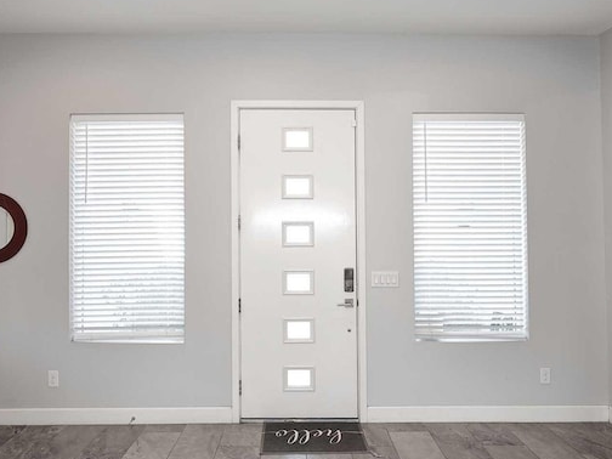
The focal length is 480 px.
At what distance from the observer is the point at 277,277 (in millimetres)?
3438

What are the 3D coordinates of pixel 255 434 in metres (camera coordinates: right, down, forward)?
(-0.34, 1.35, 3.23)

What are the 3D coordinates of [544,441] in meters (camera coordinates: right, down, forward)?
(1.52, 1.35, 3.16)

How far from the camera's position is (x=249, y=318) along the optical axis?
342 centimetres

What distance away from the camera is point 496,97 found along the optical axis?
3509mm

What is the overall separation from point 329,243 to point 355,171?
1.78 feet

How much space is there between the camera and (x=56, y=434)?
10.5 ft

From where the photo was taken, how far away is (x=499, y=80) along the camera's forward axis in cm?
352

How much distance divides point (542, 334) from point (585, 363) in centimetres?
37

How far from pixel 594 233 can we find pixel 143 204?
127 inches

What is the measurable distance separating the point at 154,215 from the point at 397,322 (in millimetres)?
1885

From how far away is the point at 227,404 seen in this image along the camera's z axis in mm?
3406

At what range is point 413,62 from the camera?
349 cm

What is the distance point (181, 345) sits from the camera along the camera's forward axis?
3405mm

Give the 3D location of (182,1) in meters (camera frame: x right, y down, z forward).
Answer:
(-0.76, -1.40, 2.95)

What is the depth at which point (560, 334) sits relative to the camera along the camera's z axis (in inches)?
138

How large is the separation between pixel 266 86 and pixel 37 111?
1647 millimetres

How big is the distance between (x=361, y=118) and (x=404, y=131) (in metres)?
0.33
